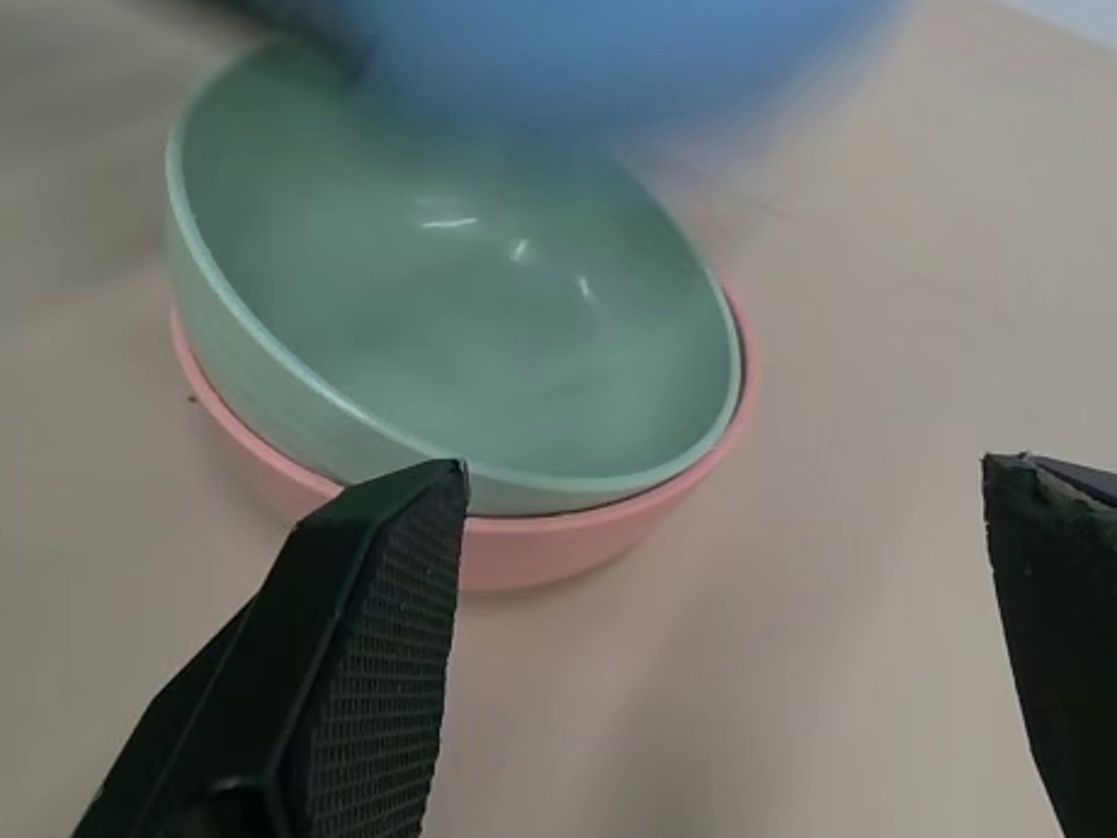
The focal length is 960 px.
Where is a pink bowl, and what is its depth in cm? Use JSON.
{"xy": [528, 542], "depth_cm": 18.2}
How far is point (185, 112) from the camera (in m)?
0.19
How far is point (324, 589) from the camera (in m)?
0.07
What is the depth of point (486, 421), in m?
0.25
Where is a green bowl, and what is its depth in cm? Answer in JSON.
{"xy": [455, 312], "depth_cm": 26.4}
